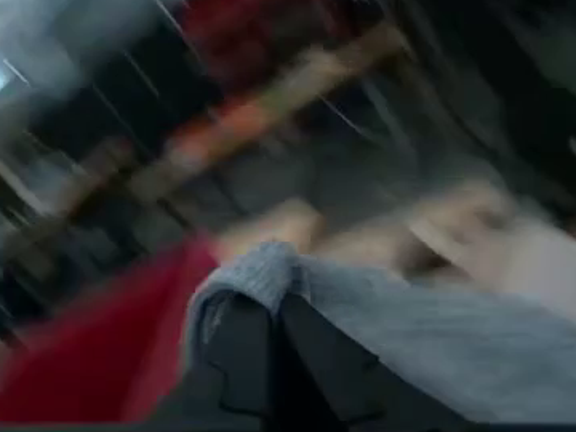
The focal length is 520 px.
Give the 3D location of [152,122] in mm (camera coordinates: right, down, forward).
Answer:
(-1116, -767, 4182)

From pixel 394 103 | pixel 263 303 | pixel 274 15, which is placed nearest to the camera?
pixel 263 303

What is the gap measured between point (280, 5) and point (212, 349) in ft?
13.577

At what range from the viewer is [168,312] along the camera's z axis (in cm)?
64.9

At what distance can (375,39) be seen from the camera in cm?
264.5

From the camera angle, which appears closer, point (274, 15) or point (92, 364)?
point (92, 364)

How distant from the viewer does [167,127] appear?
4184 millimetres

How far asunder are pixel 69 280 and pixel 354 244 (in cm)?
330.5

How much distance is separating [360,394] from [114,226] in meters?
3.935

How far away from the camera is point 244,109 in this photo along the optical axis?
2994 millimetres

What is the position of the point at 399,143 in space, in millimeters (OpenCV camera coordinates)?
(664, -440, 3236)

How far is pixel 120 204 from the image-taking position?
3.789 meters

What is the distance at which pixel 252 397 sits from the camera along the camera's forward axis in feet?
0.203

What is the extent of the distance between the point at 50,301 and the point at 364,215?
238.4 centimetres

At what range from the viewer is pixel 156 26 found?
414.8cm

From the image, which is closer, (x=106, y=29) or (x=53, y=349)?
(x=53, y=349)

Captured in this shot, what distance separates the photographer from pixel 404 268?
73.5cm

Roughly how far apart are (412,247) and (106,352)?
0.454 m

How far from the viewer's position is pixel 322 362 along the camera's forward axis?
75mm

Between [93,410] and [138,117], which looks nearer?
[93,410]

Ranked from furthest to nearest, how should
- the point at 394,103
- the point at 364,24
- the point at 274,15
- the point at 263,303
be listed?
the point at 274,15 → the point at 394,103 → the point at 364,24 → the point at 263,303

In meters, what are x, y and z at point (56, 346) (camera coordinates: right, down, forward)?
(-0.325, 0.183, 0.693)

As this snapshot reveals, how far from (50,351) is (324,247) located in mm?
508
